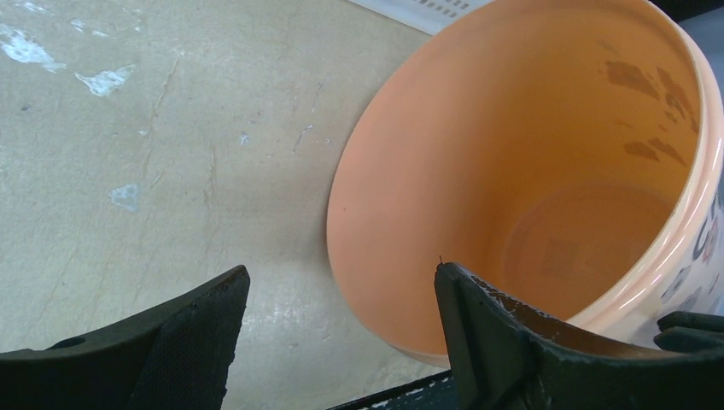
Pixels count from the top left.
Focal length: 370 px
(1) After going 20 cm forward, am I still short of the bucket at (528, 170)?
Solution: Nope.
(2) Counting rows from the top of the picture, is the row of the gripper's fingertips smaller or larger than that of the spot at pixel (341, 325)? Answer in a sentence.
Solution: The row number is smaller for the gripper's fingertips.
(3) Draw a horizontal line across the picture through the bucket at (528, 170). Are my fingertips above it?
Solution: Nope.
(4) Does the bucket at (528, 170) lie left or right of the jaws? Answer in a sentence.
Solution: To grasp the bucket at (528, 170), the jaws have to slide right.
